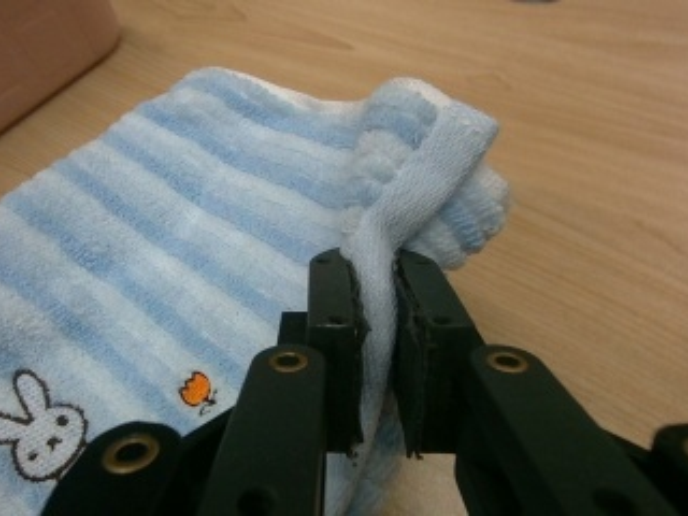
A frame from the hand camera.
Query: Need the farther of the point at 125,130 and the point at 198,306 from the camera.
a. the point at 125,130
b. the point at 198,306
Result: a.
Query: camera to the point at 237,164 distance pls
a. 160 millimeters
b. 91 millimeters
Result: a.
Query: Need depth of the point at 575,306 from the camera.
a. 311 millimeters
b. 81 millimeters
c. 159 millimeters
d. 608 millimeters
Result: c.
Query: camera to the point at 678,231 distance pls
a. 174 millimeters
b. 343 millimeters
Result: a.
